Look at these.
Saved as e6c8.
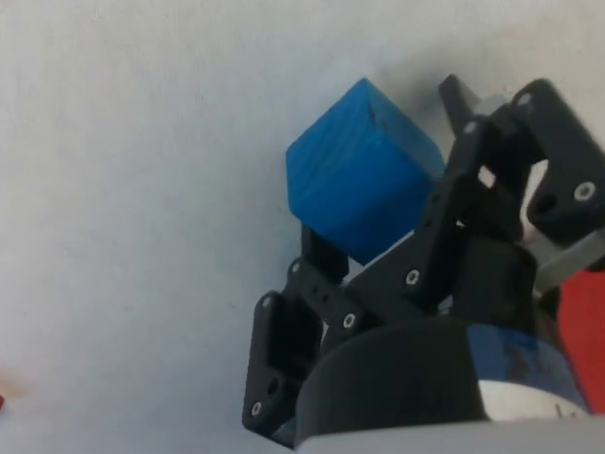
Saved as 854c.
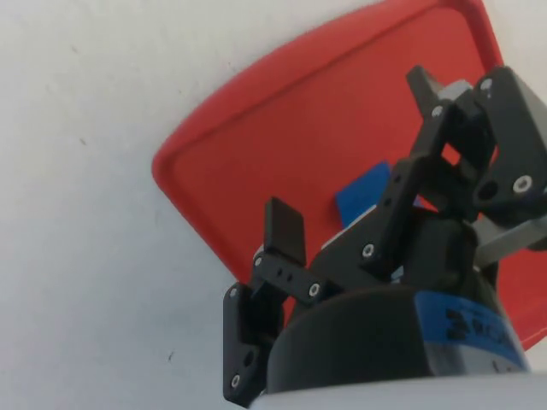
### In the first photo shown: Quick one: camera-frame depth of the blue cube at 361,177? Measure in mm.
221 mm.

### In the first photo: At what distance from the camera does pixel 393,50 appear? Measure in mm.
242 mm.

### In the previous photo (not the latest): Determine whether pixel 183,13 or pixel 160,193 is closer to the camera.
Pixel 183,13.

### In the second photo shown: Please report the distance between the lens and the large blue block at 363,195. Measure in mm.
401 mm.

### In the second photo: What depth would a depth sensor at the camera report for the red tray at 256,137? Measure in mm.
390 mm.

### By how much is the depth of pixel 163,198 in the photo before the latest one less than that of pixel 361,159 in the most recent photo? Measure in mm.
122 mm.

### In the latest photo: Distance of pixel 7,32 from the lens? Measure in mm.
341 mm.

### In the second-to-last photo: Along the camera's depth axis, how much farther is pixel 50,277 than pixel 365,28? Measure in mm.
77 mm.

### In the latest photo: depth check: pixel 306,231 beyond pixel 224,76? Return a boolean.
True

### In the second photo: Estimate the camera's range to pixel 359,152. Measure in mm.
403 mm.

